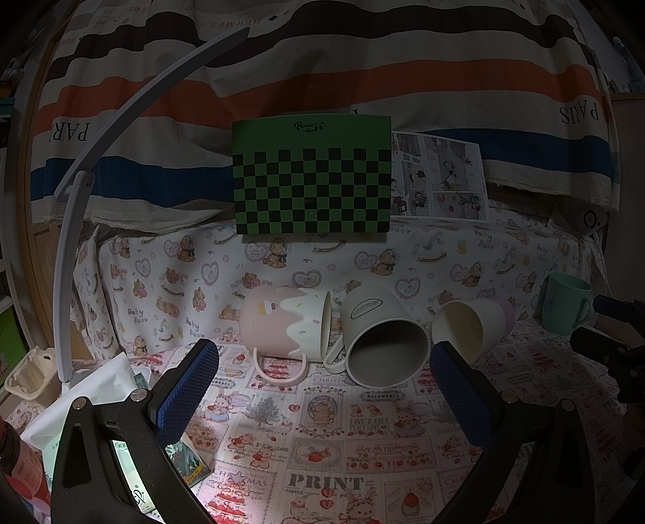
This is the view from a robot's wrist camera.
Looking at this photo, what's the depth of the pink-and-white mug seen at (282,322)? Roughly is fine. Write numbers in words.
twenty-four centimetres
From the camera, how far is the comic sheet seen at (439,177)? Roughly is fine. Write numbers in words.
thirty-seven centimetres
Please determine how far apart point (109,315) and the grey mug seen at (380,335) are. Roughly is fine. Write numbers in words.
forty-six centimetres
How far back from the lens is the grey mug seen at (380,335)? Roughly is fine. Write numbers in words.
twenty-eight centimetres
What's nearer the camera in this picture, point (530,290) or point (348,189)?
point (348,189)
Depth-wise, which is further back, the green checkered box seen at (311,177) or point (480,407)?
the green checkered box seen at (311,177)
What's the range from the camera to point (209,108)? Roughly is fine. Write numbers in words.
twenty-eight centimetres
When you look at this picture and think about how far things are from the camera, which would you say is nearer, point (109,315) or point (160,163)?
point (160,163)
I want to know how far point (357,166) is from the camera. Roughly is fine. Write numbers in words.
twenty-four centimetres
